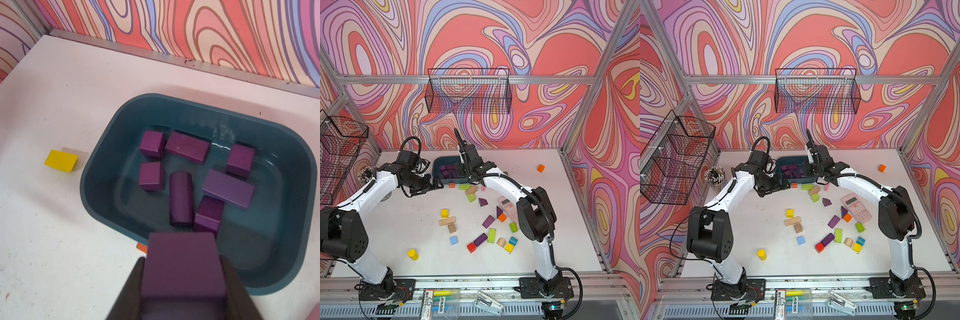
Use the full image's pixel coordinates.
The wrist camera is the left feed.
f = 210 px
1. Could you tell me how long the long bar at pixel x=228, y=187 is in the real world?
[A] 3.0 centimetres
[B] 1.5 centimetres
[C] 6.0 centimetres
C
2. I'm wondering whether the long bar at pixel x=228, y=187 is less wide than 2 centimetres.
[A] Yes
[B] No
B
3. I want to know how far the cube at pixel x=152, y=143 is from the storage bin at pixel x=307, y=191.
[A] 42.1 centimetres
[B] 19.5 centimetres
B
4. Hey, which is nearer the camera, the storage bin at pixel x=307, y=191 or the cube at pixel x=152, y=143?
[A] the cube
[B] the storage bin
B
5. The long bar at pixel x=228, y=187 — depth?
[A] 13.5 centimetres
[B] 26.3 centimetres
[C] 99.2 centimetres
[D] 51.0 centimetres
B
